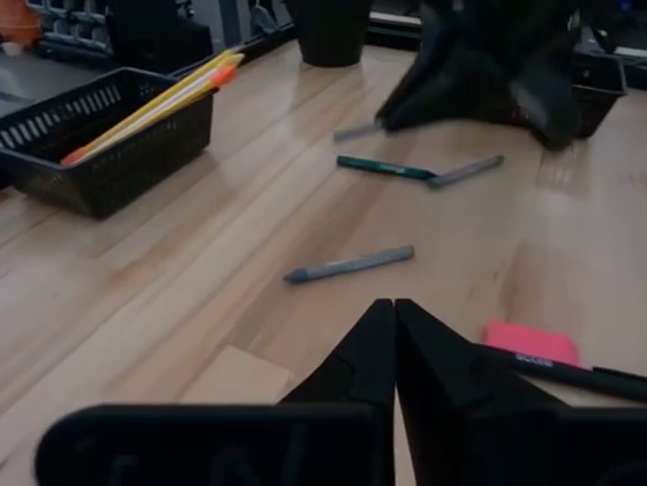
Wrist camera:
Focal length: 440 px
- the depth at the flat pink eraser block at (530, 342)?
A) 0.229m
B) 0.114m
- A
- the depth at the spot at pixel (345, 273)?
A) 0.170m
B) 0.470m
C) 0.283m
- C
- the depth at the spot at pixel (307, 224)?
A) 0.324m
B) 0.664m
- A
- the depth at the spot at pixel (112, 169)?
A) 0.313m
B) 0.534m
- A
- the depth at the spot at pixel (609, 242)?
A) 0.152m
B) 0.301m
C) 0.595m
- B
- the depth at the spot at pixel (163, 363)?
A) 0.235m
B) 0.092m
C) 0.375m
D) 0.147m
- A
